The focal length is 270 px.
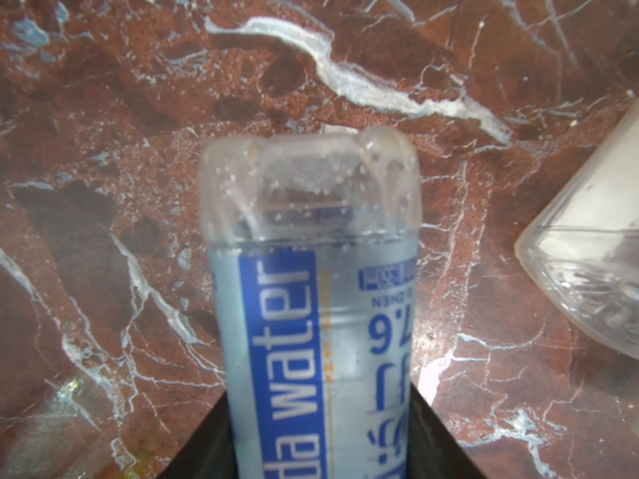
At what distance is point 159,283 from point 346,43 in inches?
4.69

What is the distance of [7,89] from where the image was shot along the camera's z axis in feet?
0.327

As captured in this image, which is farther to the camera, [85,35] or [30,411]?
[30,411]

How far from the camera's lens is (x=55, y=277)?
114 mm

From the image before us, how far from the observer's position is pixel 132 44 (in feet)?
0.324

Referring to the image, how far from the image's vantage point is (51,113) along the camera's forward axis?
102 millimetres

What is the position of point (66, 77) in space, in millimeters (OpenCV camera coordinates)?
(-93, -56, 100)

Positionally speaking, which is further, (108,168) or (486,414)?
(486,414)

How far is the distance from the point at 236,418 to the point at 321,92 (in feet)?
0.342

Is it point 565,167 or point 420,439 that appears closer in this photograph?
point 420,439

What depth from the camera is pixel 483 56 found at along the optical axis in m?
0.106

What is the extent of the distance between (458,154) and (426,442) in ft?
0.323

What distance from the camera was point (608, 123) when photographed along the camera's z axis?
11.4 centimetres

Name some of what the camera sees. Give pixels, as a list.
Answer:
- blue-labelled bottle (313, 290)

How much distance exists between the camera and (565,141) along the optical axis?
0.114 m

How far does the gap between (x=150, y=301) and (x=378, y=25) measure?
14.1 cm

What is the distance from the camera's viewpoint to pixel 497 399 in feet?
0.454

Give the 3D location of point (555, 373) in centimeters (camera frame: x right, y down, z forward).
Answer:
(12.2, 6.5, 13.7)
